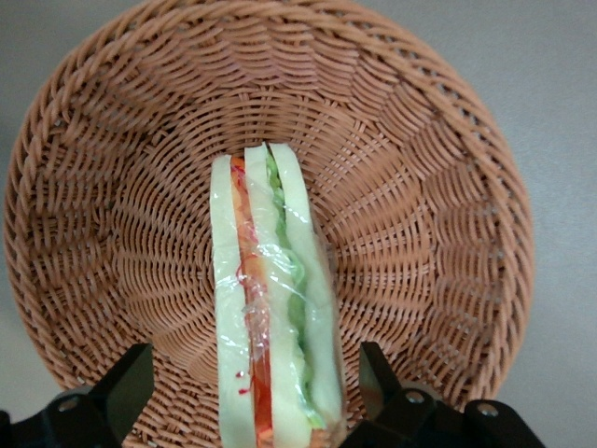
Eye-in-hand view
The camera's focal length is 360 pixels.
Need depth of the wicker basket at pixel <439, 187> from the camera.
19.9 cm.
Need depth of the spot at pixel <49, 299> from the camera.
22.8 cm.
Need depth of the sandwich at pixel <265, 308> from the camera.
15.2 cm.
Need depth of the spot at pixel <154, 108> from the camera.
21.4 cm.
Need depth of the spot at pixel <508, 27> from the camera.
19.4 cm.
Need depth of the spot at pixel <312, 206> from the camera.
22.2 cm.
